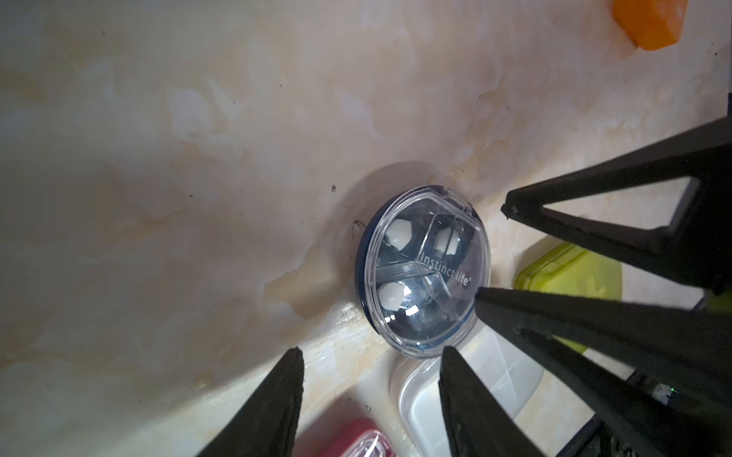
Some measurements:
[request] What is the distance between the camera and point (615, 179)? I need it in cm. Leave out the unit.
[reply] 10.2
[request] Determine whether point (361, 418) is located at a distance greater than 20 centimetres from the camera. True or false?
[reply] False.
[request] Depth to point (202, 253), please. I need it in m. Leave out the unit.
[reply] 0.098
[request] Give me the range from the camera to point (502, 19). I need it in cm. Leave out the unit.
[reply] 15.3
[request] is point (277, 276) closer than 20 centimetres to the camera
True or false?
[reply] True.
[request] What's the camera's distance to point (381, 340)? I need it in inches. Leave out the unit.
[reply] 5.3
